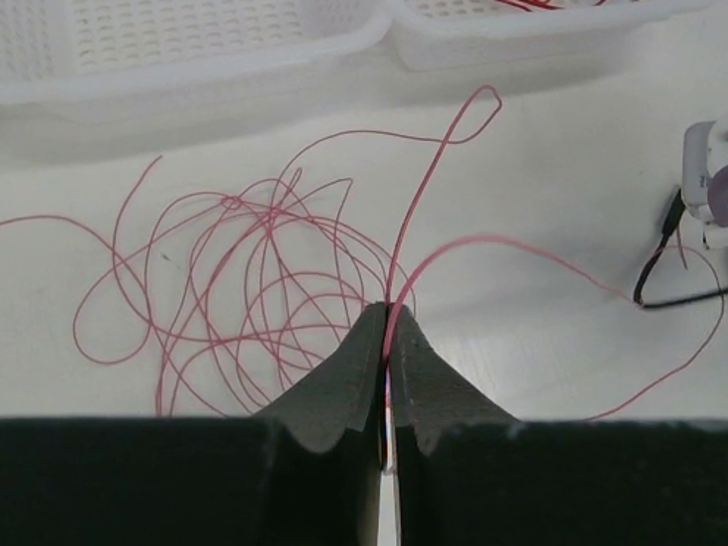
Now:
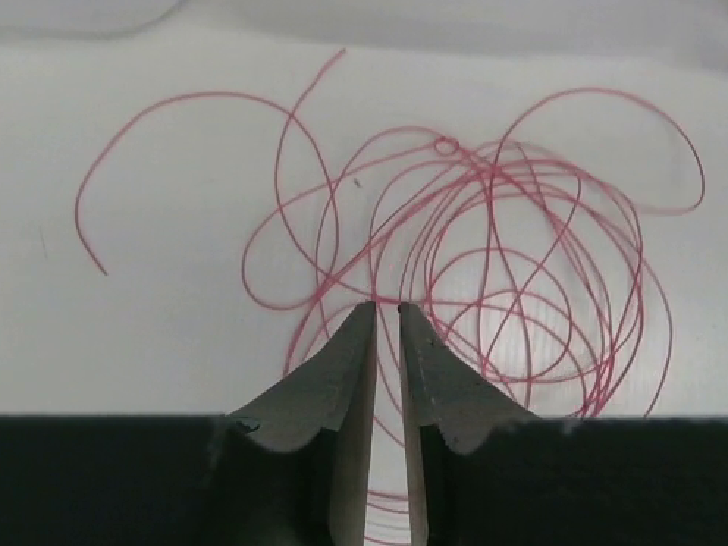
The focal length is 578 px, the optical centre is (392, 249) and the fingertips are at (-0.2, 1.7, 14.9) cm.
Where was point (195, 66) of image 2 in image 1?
out of view
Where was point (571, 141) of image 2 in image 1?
[321, 180]
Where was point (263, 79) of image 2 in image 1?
[62, 199]
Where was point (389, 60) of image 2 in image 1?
[163, 159]
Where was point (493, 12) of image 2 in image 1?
[232, 104]
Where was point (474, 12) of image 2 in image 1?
[218, 108]
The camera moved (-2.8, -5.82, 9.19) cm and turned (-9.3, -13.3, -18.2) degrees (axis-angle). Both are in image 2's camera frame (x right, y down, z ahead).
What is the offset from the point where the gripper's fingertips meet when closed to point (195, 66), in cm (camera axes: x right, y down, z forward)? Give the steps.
Match in image 1: out of view, so can't triangulate
Depth ≈ 33.9 cm
Right of the camera = (x - centre x) × depth / focal length = (195 - 392) × 33.9 / 578 = -11.6 cm
Down from the camera = (y - centre y) × depth / focal length = (66 - 249) × 33.9 / 578 = -10.7 cm
From the fingertips = (right, down, depth) - fingertips = (-11.6, -10.7, 33.9) - (-0.2, 1.7, 14.9) = (-11.4, -12.4, 19.0) cm
Would closing now pinch that exact spot? no
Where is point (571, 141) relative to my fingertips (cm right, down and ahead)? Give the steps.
Match in image 1: (321, 180)
Lens distortion: small
With the camera's turn undone = (321, 180) rotated by (9.3, 13.3, 18.2) degrees = (495, 85)
Parallax in x = 495 - 571 = -76 px
Pixels from centre = 495 - 392 = 103 px
Depth = (focal length × move right - pixels from centre × move ahead) / parallax = (578 × (-2.8) - 103 × 9.19) / (-76) = (-1618.4 - 946.57) / (-76) = -2564.97 / (-76) = 33.7 cm
Right of the camera = (x - centre x) × depth / focal length = (571 - 392) × 33.7 / 578 = 10.4 cm
Down from the camera = (y - centre y) × depth / focal length = (141 - 249) × 33.7 / 578 = -6.3 cm
From the fingertips = (right, down, depth) - fingertips = (10.4, -6.3, 33.7) - (-0.2, 1.7, 14.9) = (10.6, -8.0, 18.8) cm
Would closing now pinch that exact spot? no
